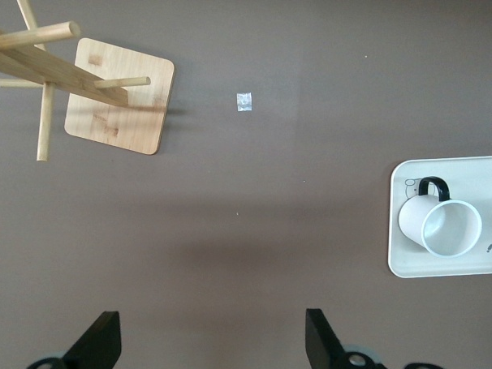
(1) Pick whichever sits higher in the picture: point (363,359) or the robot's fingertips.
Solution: The robot's fingertips.
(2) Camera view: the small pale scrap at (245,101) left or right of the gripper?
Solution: Right.
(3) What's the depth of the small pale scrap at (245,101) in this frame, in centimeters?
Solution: About 53.6cm.
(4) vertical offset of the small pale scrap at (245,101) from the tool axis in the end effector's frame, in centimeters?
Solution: Up 19.3cm.
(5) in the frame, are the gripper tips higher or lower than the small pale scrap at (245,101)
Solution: Lower.
